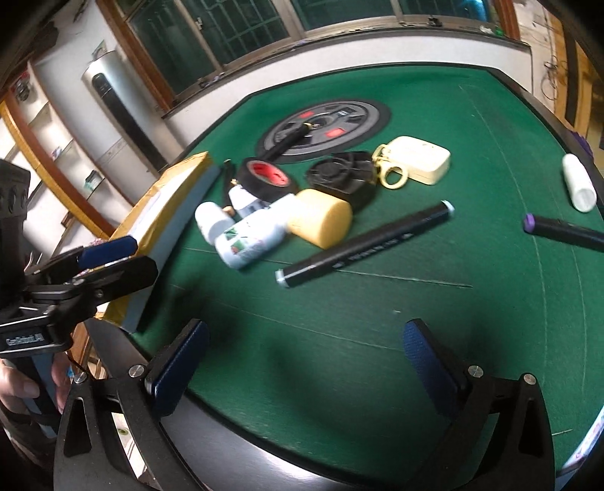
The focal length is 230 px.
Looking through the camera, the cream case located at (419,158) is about 18.0 centimeters away.
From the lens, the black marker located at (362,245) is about 15.9 centimeters away.
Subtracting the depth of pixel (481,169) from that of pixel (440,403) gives -10.8 centimeters.
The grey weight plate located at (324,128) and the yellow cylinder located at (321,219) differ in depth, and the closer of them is the yellow cylinder.
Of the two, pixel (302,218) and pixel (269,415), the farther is pixel (302,218).
